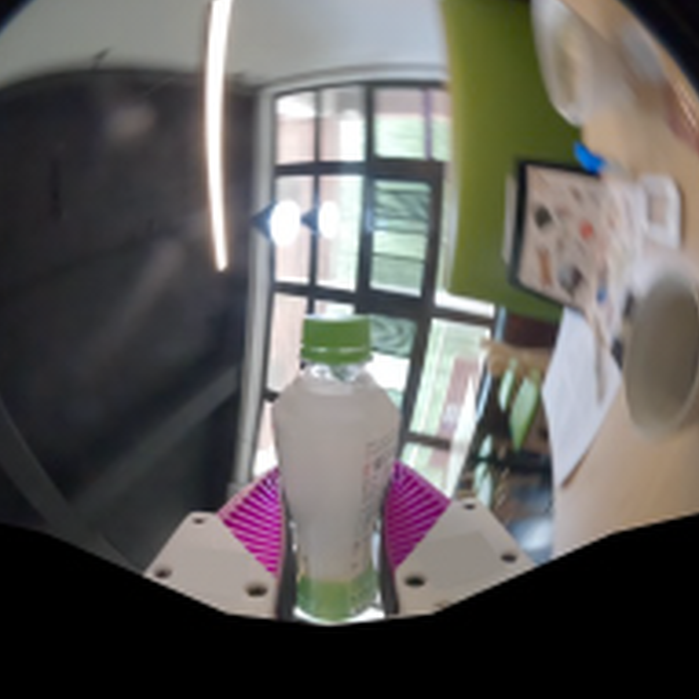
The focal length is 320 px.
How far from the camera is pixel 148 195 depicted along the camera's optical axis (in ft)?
7.071

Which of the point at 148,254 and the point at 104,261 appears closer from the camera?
the point at 104,261

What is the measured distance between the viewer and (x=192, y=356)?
320.3 centimetres

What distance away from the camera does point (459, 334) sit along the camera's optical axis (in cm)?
306.1

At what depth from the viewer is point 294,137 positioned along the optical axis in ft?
9.530

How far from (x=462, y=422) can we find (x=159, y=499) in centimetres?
350.9

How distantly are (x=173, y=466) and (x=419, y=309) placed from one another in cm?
332.5

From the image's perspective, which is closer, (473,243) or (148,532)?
(473,243)

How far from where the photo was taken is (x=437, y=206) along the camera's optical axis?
269.8 centimetres

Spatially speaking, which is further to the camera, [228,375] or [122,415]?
[228,375]

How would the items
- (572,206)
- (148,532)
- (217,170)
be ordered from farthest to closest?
(148,532) > (217,170) > (572,206)

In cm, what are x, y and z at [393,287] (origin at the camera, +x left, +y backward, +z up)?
(-44.2, -313.1, 61.5)

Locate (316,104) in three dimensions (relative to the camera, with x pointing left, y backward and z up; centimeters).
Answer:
(31.1, -268.1, 262.7)

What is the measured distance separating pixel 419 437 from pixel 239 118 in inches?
154.38

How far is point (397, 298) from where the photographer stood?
10.331 feet

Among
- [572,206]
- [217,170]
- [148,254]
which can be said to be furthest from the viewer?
[148,254]

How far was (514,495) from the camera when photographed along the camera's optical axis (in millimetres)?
2257

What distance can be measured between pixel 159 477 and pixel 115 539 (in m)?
1.106

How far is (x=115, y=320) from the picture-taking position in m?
2.237

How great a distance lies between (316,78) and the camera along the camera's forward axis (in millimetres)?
2320

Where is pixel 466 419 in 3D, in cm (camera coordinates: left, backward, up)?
(-85.6, -219.4, -50.9)

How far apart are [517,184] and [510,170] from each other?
20.64 inches

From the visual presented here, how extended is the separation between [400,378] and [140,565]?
4.286 meters
